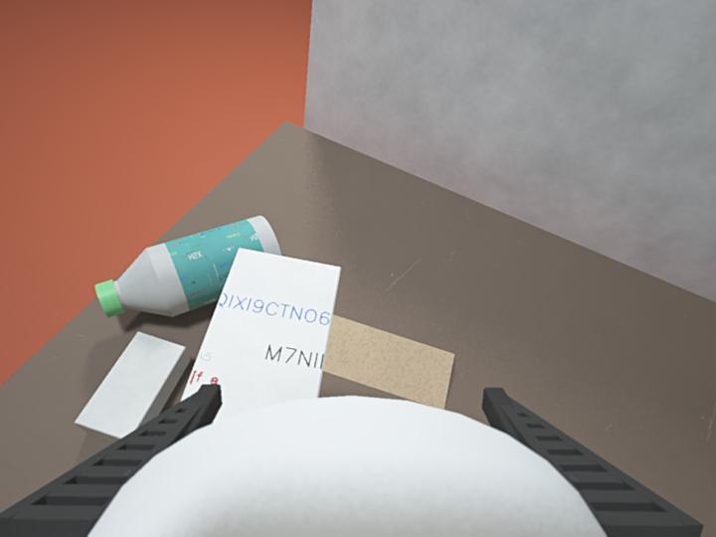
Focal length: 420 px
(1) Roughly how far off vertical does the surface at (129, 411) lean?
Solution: Approximately 90°.
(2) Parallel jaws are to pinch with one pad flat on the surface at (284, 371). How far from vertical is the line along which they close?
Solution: Approximately 0°.
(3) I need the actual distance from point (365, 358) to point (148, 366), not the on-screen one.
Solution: Approximately 18.5 cm.
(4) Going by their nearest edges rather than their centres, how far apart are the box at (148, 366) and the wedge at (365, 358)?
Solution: Approximately 8.6 cm.
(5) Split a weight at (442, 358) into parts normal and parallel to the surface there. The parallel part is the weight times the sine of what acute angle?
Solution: Approximately 10°.
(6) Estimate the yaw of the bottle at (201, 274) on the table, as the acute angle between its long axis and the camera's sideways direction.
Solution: Approximately 31°.
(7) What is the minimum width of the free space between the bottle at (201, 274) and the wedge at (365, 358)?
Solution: Approximately 4.0 cm.
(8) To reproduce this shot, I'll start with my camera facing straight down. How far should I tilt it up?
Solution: Approximately 38°.
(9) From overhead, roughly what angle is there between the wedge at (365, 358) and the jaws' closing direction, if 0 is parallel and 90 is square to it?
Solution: Approximately 15°.
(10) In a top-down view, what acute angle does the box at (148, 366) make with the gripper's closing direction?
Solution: Approximately 75°.
